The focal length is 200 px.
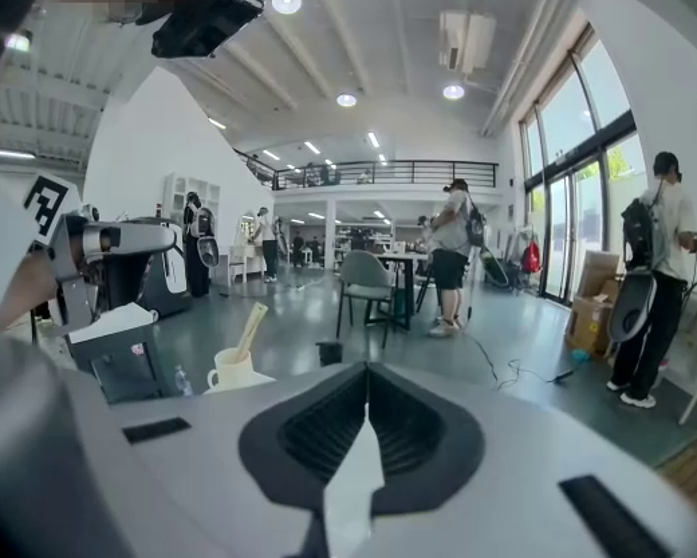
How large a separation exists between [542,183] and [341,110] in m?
6.57

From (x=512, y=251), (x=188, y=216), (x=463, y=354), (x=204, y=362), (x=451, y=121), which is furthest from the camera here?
(x=451, y=121)

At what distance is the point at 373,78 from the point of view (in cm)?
450.0

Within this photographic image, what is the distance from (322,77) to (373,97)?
1.82 metres

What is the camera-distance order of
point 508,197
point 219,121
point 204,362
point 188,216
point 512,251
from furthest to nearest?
point 219,121
point 508,197
point 512,251
point 188,216
point 204,362

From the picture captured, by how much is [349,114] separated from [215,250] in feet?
20.69

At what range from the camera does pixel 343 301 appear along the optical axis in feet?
10.07

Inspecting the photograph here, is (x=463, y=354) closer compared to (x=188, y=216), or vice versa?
(x=463, y=354)

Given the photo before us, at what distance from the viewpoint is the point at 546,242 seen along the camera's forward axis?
112.63 inches

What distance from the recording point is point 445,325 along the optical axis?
1868mm

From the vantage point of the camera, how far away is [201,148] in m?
2.85

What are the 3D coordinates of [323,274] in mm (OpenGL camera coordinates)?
(-687, 125, -5581)

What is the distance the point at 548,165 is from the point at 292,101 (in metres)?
7.95

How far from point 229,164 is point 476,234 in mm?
4538

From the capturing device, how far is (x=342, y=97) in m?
4.21

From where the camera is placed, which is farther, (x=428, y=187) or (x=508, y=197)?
(x=428, y=187)

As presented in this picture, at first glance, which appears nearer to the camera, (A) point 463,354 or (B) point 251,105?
(A) point 463,354

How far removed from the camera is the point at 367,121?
5.66 meters

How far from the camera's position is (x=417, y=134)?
17.452 feet

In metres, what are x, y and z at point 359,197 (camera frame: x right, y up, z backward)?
(0.333, 2.589, -6.122)

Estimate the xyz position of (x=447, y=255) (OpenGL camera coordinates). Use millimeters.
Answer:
(923, 214, -1745)

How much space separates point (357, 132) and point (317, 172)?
6.855 feet

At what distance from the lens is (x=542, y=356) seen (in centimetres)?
125.0
